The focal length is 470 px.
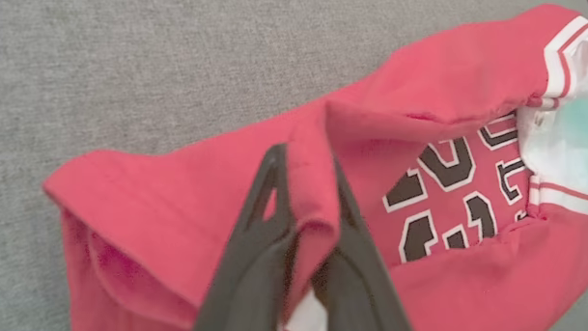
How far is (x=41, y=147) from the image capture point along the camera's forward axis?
15.8cm

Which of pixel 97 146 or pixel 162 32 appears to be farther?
pixel 162 32

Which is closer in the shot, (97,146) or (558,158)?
(97,146)

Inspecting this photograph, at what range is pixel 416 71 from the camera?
9.62 inches

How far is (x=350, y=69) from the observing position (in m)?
0.260

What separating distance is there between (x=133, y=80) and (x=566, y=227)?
261mm

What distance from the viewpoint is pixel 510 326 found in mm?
240

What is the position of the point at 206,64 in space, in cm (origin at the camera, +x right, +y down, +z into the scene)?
(-3.9, -4.5, 20.6)

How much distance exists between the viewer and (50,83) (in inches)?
6.55

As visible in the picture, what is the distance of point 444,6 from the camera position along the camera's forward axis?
1.164 ft

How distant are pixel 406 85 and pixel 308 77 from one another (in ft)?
0.162

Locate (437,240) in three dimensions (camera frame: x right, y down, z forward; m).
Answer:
(0.071, 0.037, 0.236)

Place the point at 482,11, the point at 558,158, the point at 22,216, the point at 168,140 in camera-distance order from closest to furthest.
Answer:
the point at 22,216, the point at 168,140, the point at 558,158, the point at 482,11

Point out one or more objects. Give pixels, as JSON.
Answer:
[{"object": "cloth", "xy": [308, 206]}]

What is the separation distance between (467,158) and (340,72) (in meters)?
0.089

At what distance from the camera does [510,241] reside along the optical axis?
25.8 centimetres

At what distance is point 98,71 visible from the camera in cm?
17.7

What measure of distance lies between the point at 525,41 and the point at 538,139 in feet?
0.213
